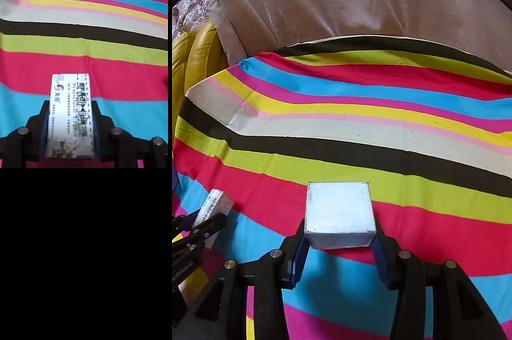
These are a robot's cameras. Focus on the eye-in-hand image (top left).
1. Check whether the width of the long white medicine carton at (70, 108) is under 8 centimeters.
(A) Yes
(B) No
A
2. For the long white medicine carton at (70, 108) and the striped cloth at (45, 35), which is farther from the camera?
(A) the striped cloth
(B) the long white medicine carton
A
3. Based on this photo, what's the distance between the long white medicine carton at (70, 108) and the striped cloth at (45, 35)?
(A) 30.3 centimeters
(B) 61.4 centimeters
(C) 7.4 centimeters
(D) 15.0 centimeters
D
